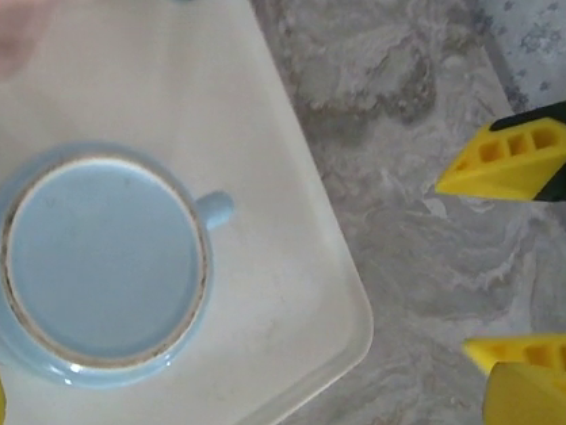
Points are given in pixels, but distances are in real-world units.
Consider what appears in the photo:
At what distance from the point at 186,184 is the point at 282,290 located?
100mm

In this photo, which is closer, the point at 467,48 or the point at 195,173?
the point at 195,173

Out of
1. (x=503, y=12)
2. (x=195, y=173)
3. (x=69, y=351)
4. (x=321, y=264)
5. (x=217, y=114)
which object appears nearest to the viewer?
(x=69, y=351)

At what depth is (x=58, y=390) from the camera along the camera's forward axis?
266 mm

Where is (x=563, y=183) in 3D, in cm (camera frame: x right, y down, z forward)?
(14.0, -1.5, 27.8)

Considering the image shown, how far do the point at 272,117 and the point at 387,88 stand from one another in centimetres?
16.2

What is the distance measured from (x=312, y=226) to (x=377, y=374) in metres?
0.123

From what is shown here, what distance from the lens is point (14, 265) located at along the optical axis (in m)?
0.188

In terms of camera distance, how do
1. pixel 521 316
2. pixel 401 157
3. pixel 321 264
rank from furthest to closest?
pixel 521 316 → pixel 401 157 → pixel 321 264

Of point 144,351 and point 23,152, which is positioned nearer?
point 144,351

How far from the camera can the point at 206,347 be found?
326mm

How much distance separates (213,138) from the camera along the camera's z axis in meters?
0.368

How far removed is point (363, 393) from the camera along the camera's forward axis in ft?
1.317

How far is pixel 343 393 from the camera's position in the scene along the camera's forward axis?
39.0 centimetres

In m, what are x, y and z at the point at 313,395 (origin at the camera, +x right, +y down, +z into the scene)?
(0.020, 0.122, 0.360)

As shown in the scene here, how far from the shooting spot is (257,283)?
36.2cm

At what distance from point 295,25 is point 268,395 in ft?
0.989

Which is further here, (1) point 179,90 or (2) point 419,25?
(2) point 419,25

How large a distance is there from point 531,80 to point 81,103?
2.046ft

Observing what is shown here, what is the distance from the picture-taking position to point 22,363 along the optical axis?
0.208 m

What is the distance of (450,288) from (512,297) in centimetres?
10.3

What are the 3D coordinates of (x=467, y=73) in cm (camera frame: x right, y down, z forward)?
(21.1, -16.0, 62.4)

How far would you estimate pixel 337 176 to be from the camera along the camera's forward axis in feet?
1.450
